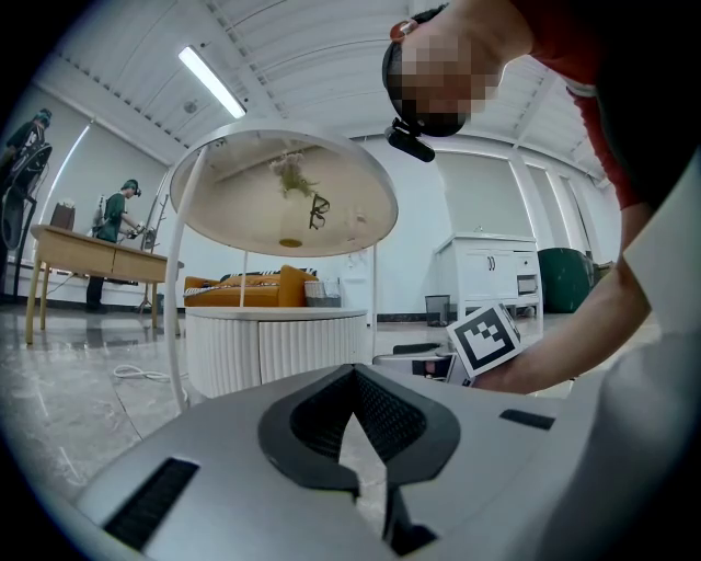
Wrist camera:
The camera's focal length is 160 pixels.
Looking at the spot at pixel (275, 265) and the spot at pixel (305, 253), what sits nearer the lens is the spot at pixel (305, 253).
In terms of distance to the camera, between the spot at pixel (251, 292) and the spot at pixel (324, 333) the larger belongs to the spot at pixel (251, 292).
Between the spot at pixel (275, 265) and the spot at pixel (449, 231), the distance is 2.31 m.
Looking at the spot at pixel (449, 231) and the spot at pixel (229, 201), the one further back is the spot at pixel (449, 231).
The distance between the lens and the spot at pixel (427, 191) is 1.91 m.
